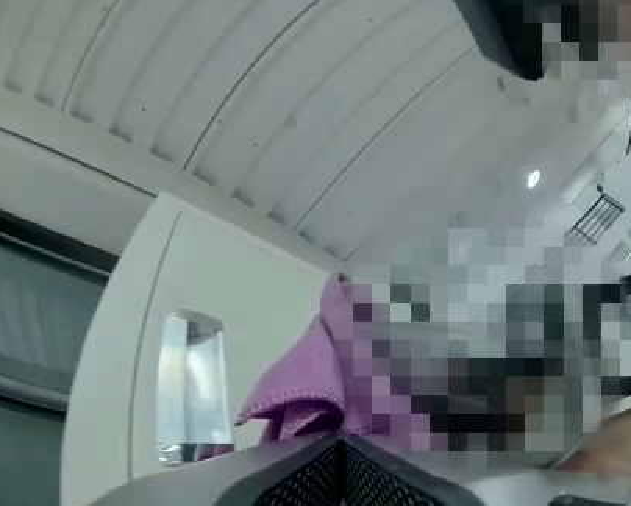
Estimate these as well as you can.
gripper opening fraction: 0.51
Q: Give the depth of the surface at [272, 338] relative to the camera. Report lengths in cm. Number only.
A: 19.7
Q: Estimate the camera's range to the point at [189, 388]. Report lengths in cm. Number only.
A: 11.6
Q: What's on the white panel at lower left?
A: It's a shiny, silvery rectangular piece that looks like a recessed handle.
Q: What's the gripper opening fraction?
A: The gripper opening fraction is 0.51.
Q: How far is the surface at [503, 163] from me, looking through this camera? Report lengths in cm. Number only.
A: 152.8
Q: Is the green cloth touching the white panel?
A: The cloth is purple, not green, and it appears to be up against the white panel.
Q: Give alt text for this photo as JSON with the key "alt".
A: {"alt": "Tilted view of a purple cloth against a white panel, beneath a pale ceiling, with parts of the scene pixelated"}
